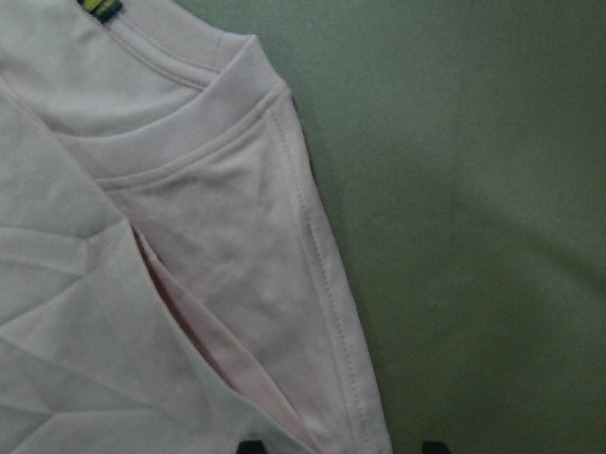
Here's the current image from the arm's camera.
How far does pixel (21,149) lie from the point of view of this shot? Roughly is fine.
The camera is 17 centimetres from pixel (21,149).
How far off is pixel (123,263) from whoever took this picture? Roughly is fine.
It's 16 centimetres away.
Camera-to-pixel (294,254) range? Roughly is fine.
Roughly 16 centimetres.
